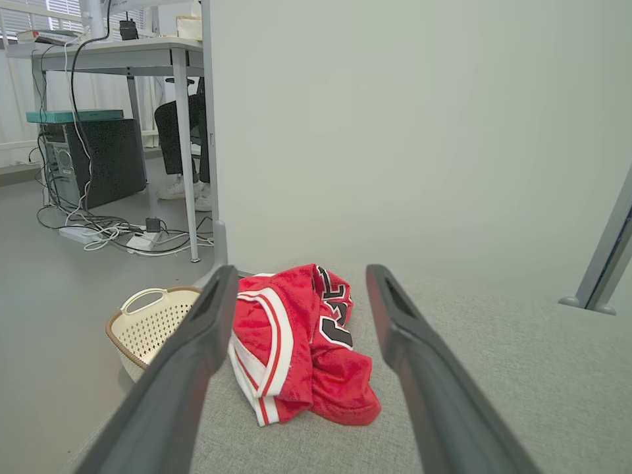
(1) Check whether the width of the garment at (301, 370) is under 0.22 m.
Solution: yes
